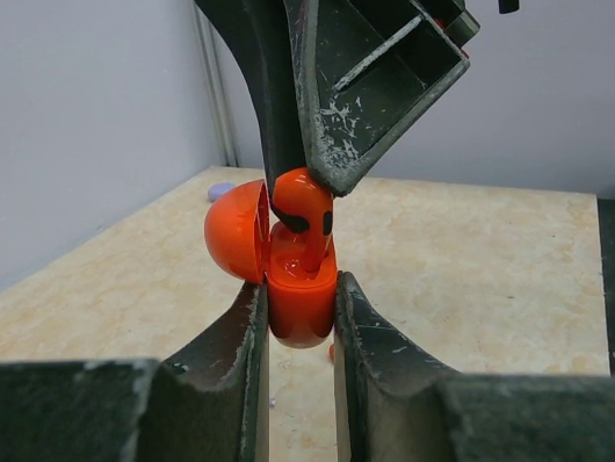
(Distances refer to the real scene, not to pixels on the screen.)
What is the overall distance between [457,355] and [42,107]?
625 mm

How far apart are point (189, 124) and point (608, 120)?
2.342ft

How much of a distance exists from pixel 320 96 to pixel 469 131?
679 millimetres

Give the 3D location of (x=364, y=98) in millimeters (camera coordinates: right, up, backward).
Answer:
(18, 41, -139)

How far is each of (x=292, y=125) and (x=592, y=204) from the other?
2.048 ft

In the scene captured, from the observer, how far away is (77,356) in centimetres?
47.6

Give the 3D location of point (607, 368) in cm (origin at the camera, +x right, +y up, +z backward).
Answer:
(25.3, -11.6, -38.2)

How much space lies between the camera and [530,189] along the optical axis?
2.257 ft

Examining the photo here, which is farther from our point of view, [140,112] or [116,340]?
[140,112]

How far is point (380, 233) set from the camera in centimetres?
62.8

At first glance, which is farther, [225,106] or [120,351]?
[225,106]

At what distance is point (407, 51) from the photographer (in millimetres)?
156

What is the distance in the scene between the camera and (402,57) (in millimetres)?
157

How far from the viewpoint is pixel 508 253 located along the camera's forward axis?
1.797 ft

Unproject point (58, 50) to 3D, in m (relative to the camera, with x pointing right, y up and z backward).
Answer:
(-0.357, 0.259, -0.636)

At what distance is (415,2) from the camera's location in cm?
15.0

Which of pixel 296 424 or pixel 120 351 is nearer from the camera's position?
pixel 296 424

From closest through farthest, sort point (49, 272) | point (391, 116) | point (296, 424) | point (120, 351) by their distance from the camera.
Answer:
1. point (391, 116)
2. point (296, 424)
3. point (120, 351)
4. point (49, 272)

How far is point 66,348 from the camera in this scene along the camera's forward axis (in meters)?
0.49

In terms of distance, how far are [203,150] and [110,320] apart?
0.50m

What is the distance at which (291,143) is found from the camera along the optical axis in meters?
0.14

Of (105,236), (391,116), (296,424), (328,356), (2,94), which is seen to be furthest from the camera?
(105,236)

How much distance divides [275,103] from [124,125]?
27.28 inches
